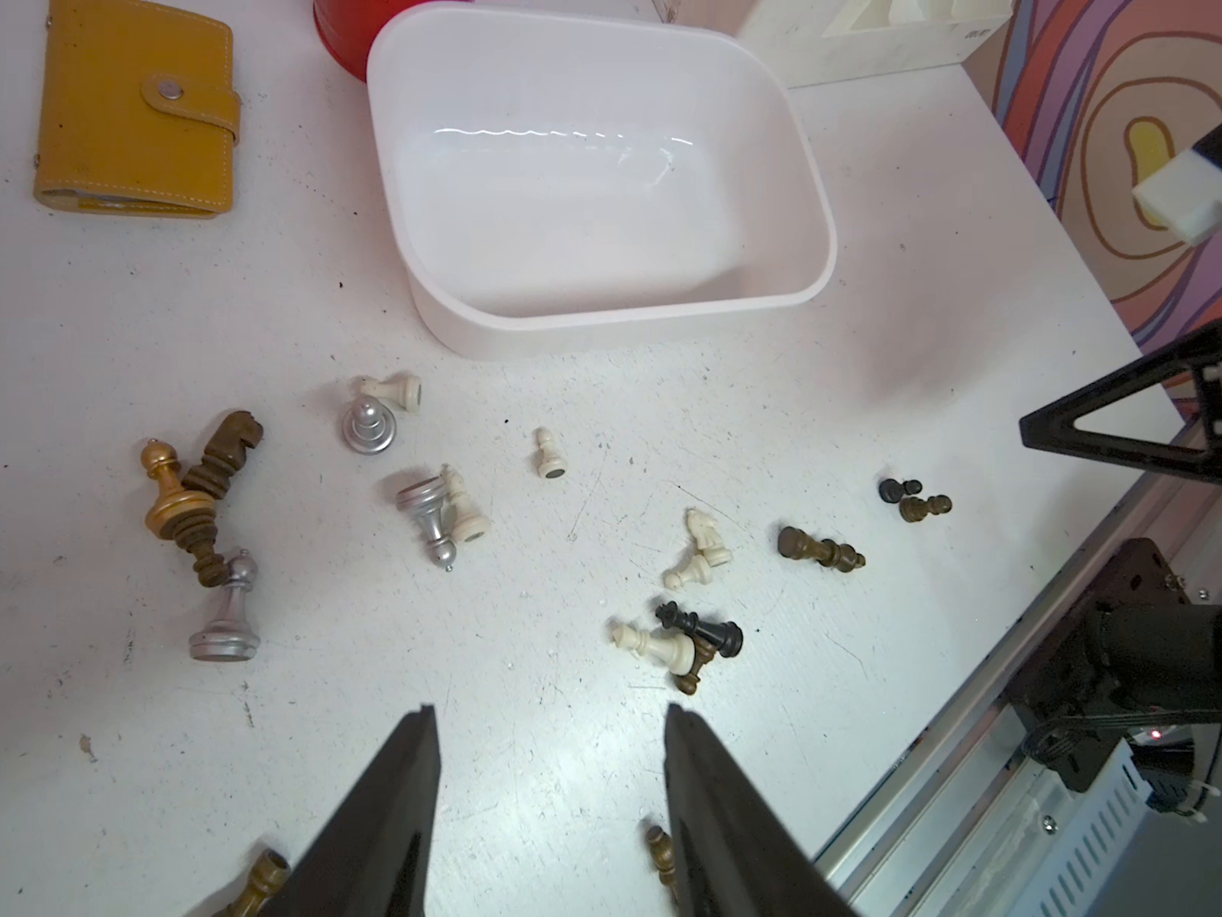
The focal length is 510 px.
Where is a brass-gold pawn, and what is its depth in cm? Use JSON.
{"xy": [180, 517], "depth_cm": 21.0}
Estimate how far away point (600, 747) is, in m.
0.25
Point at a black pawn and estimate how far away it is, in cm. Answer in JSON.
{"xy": [725, 635], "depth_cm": 27.1}
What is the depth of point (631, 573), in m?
0.28
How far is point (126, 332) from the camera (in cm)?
23.6
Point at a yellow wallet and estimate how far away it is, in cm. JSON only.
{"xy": [140, 103], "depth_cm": 24.5}
